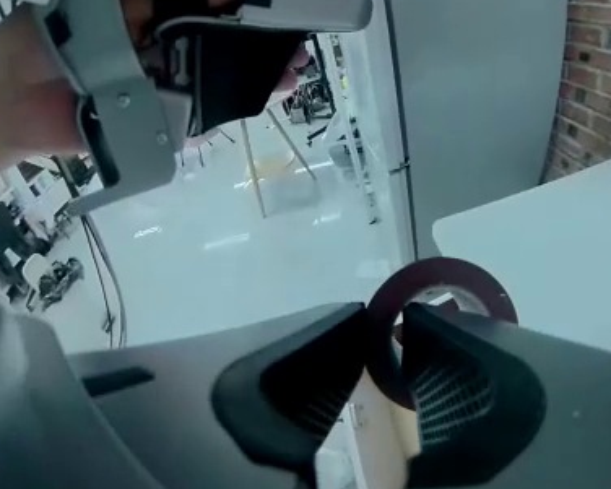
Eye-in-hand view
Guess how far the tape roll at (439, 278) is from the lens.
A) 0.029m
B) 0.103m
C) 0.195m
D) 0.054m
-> B
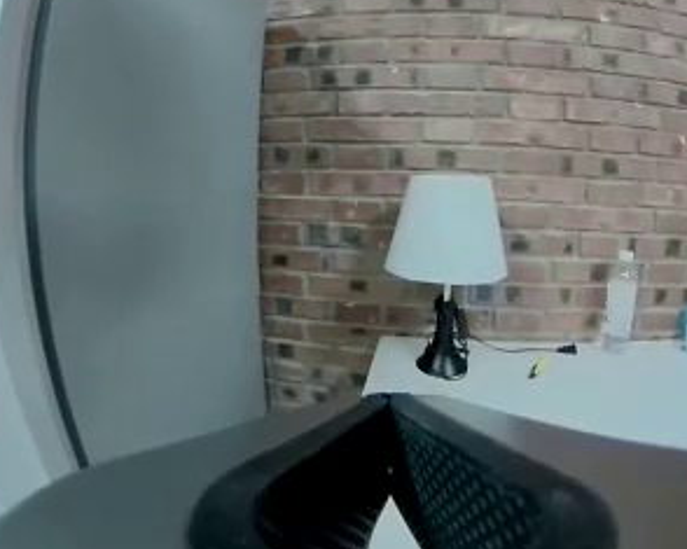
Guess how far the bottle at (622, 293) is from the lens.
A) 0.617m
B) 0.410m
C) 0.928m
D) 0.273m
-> A
